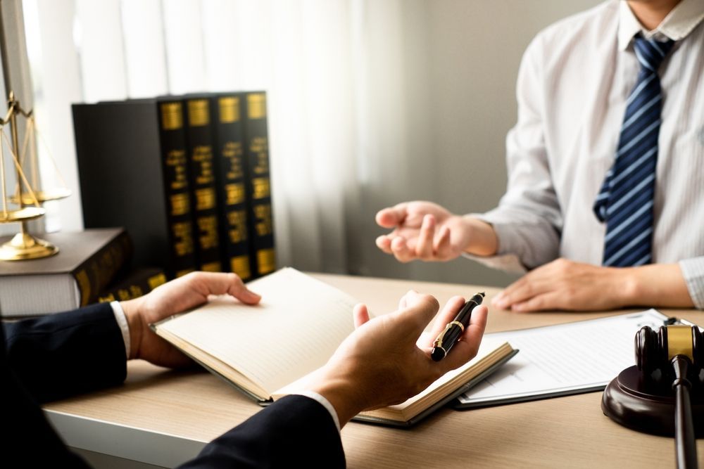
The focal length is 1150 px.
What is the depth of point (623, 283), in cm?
133.7
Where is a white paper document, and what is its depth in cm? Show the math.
Location: (562, 358)
Edges: (458, 398), (665, 318)
Size in the image = sqrt((665 - 458)^2 + (398 - 318)^2) = 222 px
True size ≈ 22.2 cm
Depth = focal length * true size / size in the image = 1150 * 22.2 / 222 = 115.0 cm
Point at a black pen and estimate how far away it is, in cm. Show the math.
Location: (455, 328)
Edges: (433, 359), (481, 292)
Size in the image = sqrt((481 - 433)^2 + (359 - 292)^2) = 82 px
True size ≈ 7.6 cm
Depth = focal length * true size / size in the image = 1150 * 7.6 / 82 = 106.6 cm
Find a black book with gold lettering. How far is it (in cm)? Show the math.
Location: (230, 181)
Edges: (224, 93), (241, 278)
Size in the image = sqrt((241 - 224)^2 + (278 - 93)^2) = 186 px
True size ≈ 25.5 cm
Depth = focal length * true size / size in the image = 1150 * 25.5 / 186 = 157.7 cm
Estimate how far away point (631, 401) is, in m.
1.004
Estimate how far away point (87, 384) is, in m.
1.138
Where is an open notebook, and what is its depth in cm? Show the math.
Location: (298, 344)
Edges: (155, 324), (487, 375)
Size in the image = sqrt((487 - 155)^2 + (375 - 324)^2) = 336 px
True size ≈ 33.4 cm
Depth = focal length * true size / size in the image = 1150 * 33.4 / 336 = 114.3 cm
